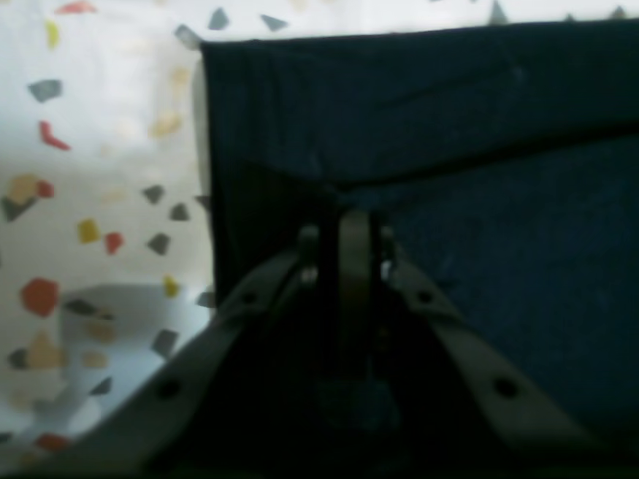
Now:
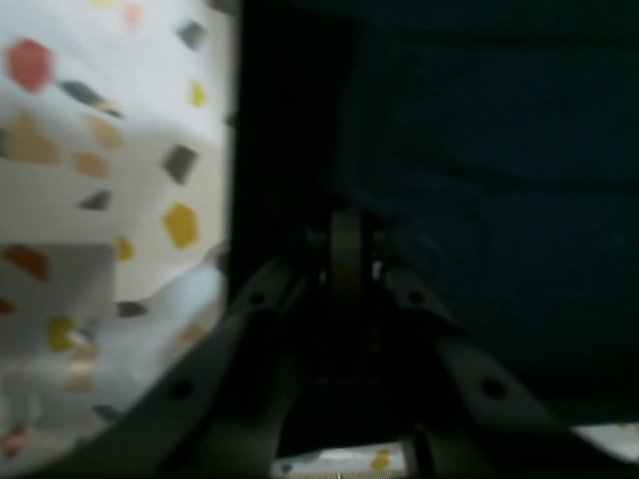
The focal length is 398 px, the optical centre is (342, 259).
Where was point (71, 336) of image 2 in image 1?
out of view
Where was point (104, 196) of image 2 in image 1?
[109, 382]
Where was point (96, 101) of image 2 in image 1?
[91, 311]
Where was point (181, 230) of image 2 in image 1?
hidden
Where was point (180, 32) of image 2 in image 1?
[148, 244]
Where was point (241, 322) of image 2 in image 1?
on the gripper
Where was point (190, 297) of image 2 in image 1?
hidden
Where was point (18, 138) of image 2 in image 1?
[36, 352]
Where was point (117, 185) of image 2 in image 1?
[118, 372]
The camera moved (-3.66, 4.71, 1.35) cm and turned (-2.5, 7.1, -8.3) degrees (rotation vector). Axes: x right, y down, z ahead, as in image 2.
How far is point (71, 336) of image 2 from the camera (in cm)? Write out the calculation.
In image 1: out of view, so can't triangulate
Depth ≈ 13.4 cm
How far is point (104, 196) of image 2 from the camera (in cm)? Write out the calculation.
In image 1: (109, 382)
Lens distortion: small
With the camera's turn undone = (109, 382) rotated by (2.5, -7.1, 8.3) degrees = (25, 332)
Disparity in y = 332 − 196 = 136 px
Pixels from centre = 332 − 259 = 73 px
Depth = (focal length × move down − pixels from centre × move ahead) / disparity = (398 × 4.71 − 73 × 1.35) / 136 = (1874.58 − 98.55) / 136 = 1776.03 / 136 = 13.1 cm
